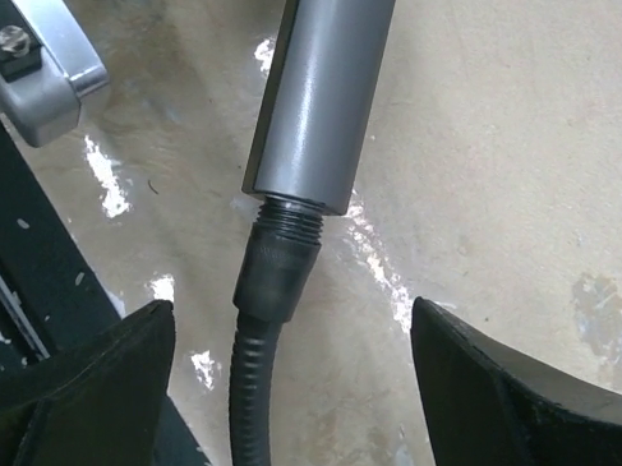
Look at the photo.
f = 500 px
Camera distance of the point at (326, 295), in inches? 8.5
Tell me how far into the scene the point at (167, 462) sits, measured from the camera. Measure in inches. 8.3
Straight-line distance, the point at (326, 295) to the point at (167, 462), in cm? 9.9
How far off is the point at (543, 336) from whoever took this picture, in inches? 9.0
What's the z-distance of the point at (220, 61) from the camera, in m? 0.208
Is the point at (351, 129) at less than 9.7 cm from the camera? No
